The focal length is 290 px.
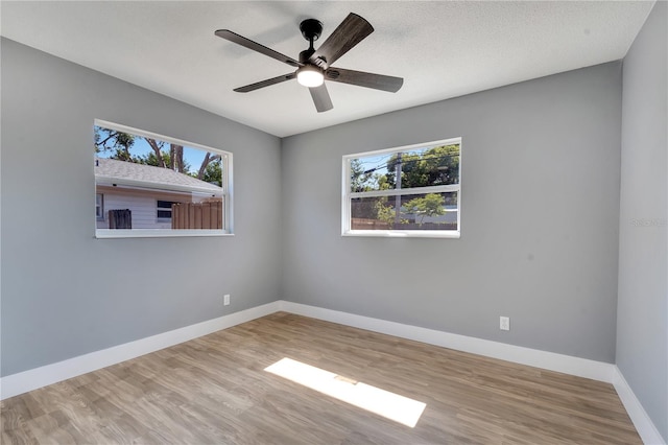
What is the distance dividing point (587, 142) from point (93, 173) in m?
4.09

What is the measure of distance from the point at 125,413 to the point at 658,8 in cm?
403

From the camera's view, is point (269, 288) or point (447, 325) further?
point (269, 288)

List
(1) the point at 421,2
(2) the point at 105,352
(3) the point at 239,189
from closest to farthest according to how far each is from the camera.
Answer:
(1) the point at 421,2, (2) the point at 105,352, (3) the point at 239,189

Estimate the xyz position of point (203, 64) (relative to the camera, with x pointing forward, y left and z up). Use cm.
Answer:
(237, 106, 128)

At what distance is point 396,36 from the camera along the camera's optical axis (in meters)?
2.02

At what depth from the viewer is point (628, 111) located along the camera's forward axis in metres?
2.10

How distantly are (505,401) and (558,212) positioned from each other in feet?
5.13

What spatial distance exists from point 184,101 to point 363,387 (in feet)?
10.6

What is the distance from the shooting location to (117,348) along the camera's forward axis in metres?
2.60

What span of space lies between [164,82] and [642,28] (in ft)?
11.8

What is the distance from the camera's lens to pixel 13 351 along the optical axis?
6.82 ft

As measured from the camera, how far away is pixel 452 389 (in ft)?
7.23

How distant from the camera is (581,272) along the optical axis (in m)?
2.37

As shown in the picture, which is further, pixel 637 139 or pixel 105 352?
pixel 105 352

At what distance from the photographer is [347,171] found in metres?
3.80

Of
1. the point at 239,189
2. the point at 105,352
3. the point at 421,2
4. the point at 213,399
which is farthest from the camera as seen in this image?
the point at 239,189

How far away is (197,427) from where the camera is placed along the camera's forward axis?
179 centimetres

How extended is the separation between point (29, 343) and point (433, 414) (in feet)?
9.59

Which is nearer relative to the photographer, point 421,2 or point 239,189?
point 421,2

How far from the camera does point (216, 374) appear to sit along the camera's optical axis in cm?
243

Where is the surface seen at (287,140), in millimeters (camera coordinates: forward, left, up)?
(4262, 677, 1195)

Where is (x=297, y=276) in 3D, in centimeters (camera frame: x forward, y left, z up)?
(414, 51, -76)
